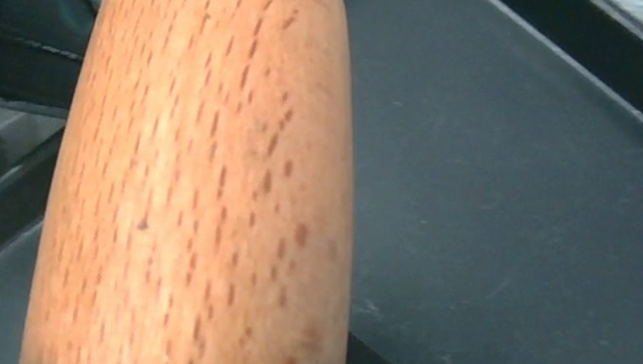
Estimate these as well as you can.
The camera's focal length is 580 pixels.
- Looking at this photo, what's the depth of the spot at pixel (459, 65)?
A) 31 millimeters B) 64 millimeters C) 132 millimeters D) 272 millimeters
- D) 272 millimeters
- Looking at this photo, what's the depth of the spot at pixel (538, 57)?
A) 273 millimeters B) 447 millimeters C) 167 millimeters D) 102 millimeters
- A) 273 millimeters
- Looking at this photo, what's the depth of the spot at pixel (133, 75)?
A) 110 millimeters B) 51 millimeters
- B) 51 millimeters
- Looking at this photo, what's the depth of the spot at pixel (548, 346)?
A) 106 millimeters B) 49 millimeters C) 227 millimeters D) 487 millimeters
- C) 227 millimeters
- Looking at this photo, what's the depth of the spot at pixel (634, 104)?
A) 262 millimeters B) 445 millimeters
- A) 262 millimeters
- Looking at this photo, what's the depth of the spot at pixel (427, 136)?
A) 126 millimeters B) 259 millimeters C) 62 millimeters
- B) 259 millimeters
